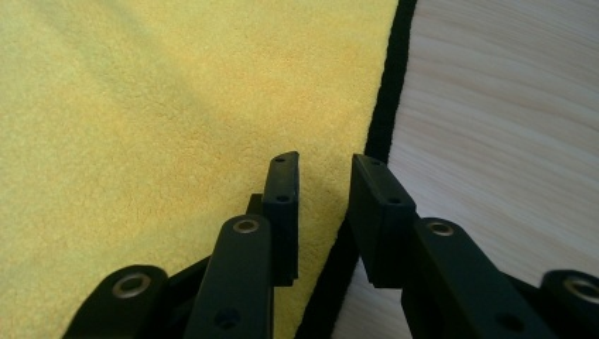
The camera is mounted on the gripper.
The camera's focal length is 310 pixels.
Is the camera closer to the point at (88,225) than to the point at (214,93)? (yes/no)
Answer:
yes
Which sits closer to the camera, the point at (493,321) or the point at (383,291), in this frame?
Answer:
The point at (493,321), by the look of it.
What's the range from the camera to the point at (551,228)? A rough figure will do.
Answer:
That's 0.13 m.
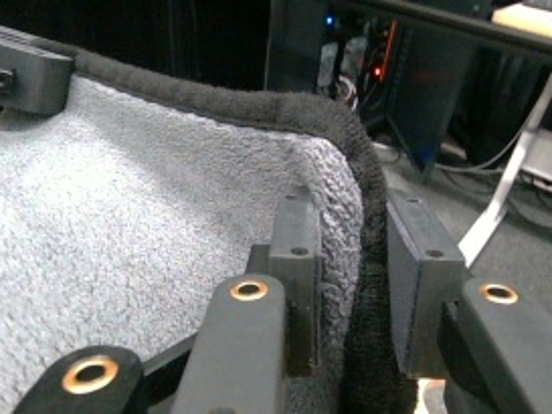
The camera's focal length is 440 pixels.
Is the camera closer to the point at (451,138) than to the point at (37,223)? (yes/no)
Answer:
no
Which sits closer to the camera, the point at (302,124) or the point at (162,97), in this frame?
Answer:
The point at (302,124), by the look of it.
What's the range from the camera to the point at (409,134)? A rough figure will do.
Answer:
That's 1.66 m.
